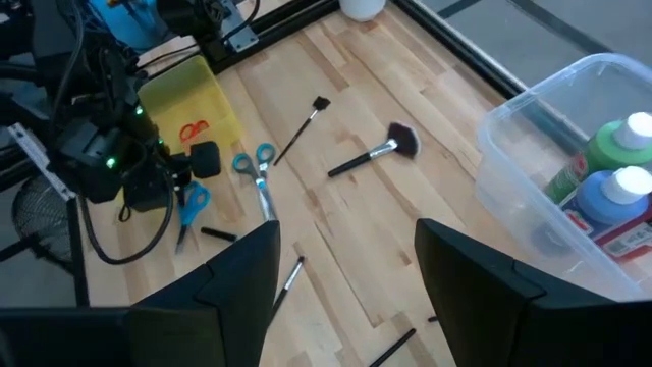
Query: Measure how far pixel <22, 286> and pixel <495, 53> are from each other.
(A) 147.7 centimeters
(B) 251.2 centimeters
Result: B
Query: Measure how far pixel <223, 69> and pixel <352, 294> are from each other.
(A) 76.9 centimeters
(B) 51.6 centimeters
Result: B
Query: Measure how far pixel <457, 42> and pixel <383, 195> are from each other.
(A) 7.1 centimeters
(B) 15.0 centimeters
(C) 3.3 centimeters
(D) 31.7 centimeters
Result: D
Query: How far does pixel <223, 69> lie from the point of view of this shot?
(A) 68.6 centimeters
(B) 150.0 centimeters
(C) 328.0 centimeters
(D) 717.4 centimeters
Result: A
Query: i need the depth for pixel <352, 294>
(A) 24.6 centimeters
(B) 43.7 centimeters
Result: B
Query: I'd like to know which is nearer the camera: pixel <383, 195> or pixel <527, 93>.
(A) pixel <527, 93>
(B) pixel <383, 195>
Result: A
